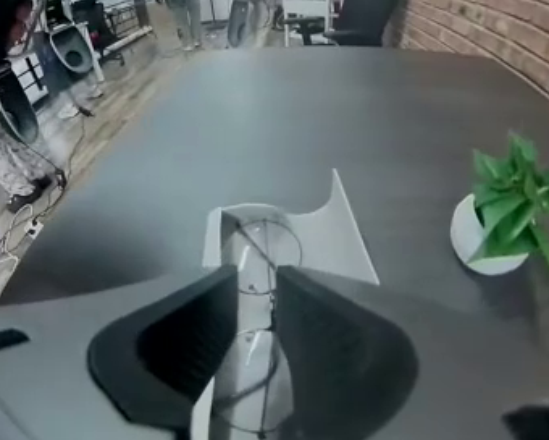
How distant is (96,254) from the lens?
0.587ft

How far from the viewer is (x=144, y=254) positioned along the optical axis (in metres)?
0.181

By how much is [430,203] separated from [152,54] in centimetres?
406.2

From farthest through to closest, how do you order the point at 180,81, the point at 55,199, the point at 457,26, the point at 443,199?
1. the point at 55,199
2. the point at 457,26
3. the point at 180,81
4. the point at 443,199

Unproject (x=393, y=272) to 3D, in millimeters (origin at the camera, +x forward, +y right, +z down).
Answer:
(170, 83, 40)

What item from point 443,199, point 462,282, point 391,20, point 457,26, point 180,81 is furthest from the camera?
point 391,20

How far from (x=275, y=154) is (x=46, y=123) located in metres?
2.924

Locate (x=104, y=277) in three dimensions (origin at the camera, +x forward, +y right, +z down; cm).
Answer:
(16.9, -12.9, 5.1)

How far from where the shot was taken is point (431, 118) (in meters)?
0.279

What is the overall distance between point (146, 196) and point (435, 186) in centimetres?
27.6

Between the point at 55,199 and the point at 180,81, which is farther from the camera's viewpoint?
the point at 55,199

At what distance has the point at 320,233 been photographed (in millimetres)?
188

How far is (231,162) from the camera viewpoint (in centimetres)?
24.1

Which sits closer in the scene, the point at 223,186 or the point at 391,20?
the point at 223,186

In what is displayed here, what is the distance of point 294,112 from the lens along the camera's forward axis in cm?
29.5

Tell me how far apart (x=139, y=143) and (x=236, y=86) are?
186 mm

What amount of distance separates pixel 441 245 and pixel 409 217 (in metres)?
0.034

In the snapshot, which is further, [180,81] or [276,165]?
[180,81]

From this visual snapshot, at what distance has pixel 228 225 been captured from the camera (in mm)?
184

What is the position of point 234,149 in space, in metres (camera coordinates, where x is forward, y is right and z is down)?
(0.253, -0.043, -0.075)

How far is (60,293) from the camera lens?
6.21 inches

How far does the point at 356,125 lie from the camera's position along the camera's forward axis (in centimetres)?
27.3

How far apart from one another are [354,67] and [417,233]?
1.176 feet
